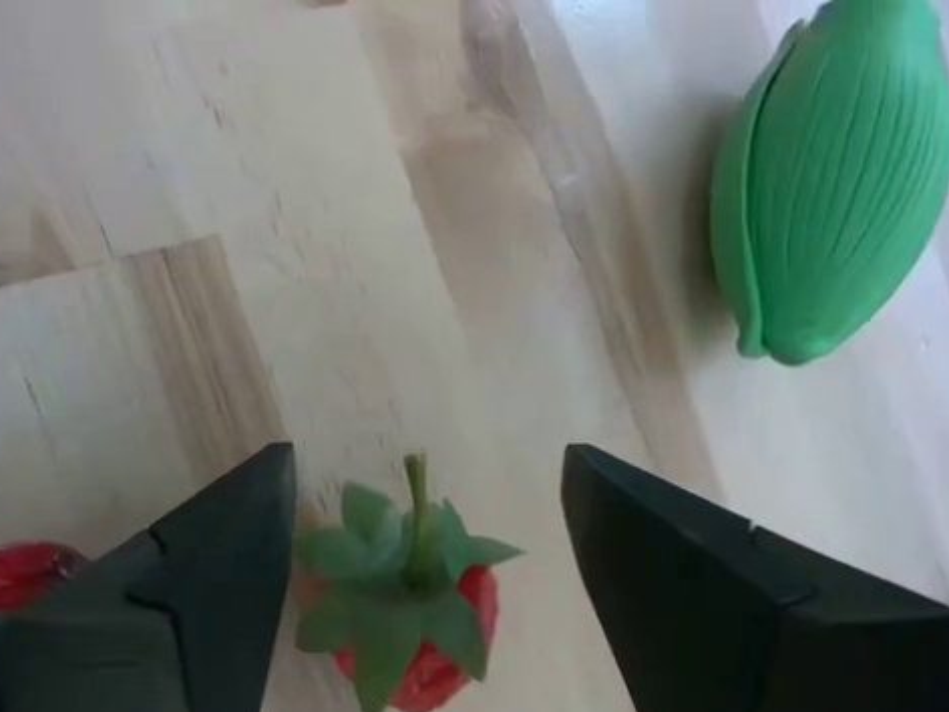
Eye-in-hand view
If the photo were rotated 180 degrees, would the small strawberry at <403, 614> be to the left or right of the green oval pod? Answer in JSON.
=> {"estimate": "right"}
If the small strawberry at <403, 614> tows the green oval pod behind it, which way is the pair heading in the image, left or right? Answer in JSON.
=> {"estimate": "left"}
